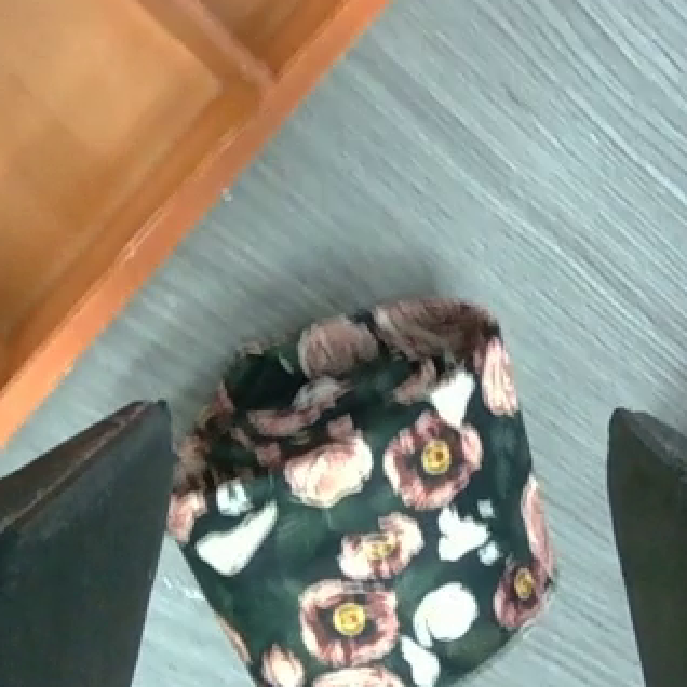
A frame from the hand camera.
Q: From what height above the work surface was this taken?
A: It's 234 mm up.
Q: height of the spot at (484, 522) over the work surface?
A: Its height is 53 mm.
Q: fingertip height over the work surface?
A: I'd estimate 104 mm.
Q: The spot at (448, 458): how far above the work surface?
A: Its height is 53 mm.
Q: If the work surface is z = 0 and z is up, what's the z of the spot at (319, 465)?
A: It's 51 mm up.
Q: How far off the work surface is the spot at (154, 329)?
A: It's 0 mm up.
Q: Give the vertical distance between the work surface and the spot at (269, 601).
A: It's 48 mm up.
